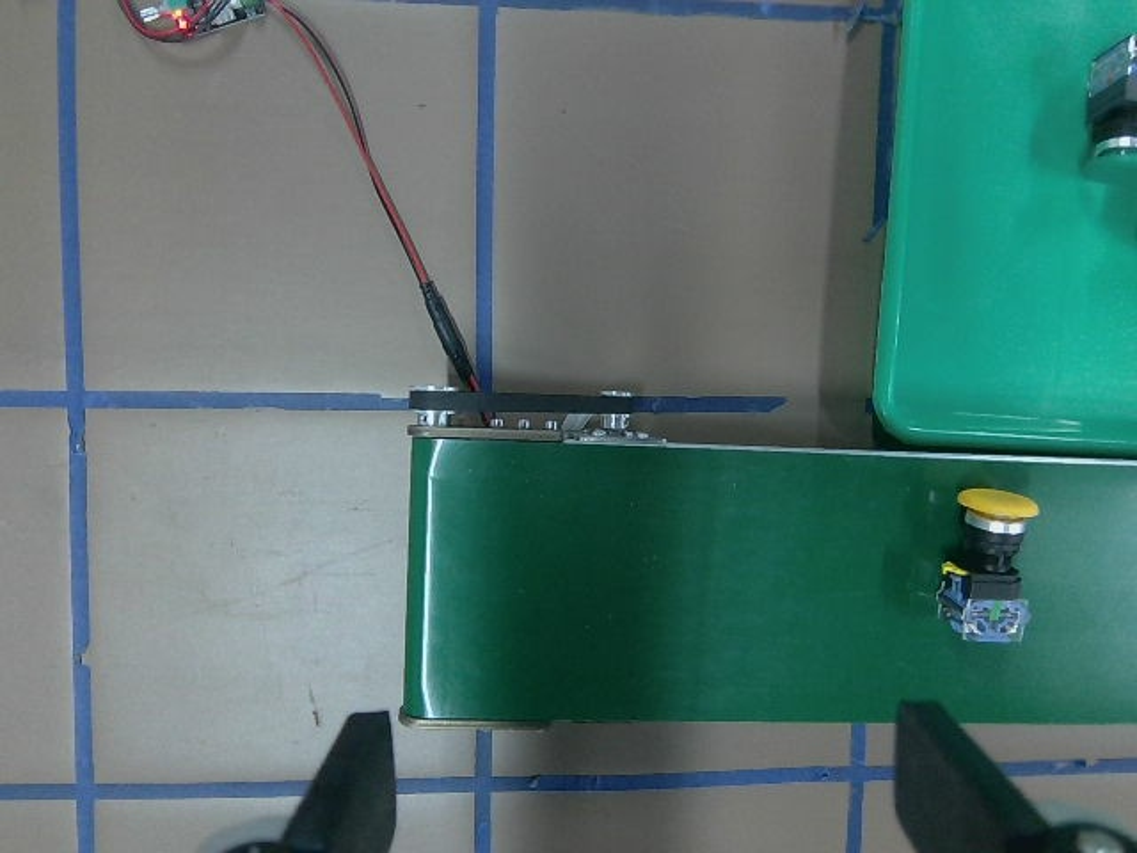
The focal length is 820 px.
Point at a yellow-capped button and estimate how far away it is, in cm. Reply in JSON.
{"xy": [988, 502], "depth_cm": 44.2}
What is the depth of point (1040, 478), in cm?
45.4
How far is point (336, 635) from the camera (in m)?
0.502
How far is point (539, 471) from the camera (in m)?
0.431
